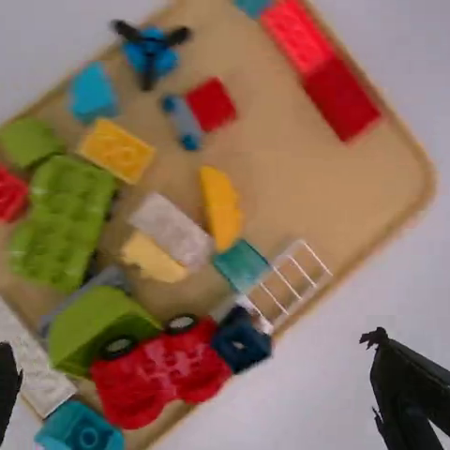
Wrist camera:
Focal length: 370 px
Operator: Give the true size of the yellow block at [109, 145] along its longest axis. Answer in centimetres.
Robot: 4.9
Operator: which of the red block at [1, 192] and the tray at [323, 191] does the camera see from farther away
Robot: tray
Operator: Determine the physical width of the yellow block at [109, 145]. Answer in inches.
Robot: 1.2
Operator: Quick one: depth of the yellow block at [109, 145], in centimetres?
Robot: 27.4
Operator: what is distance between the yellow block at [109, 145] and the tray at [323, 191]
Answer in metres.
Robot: 0.182
